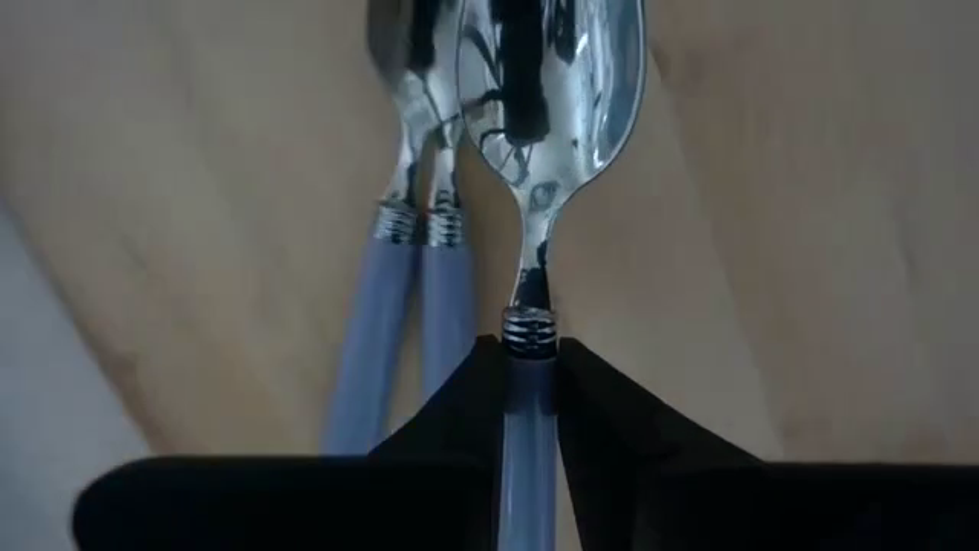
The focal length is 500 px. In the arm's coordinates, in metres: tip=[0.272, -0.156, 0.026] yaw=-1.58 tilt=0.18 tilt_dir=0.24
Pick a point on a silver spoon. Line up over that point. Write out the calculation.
Silver spoon: at (552, 92)
Where the gripper would land: (538, 367)
Error right in the picture: about 0.001 m
Error up in the picture: about 0.056 m
Picture right, in the arm's axes = (cos(yaw), sin(yaw)) = (cos(-1.58), sin(-1.58)) = (-0.009, -1.000)
Picture up, in the arm's axes = (-sin(yaw), cos(yaw)) = (1.000, -0.009)
Move = error right * picture right + error up * picture up = 0.001 * (-0.009, -1.000) + 0.056 * (1.000, -0.009) = (0.056, -0.002) m
Target = tip + move = (0.272, -0.156) + (0.056, -0.002) = (0.328, -0.158) m
Distance to move = sqrt(0.056^2 + (-0.002)^2) = 0.056 m
Lined up already (within 0.02 m)? 0.056 >= 0.02, so no
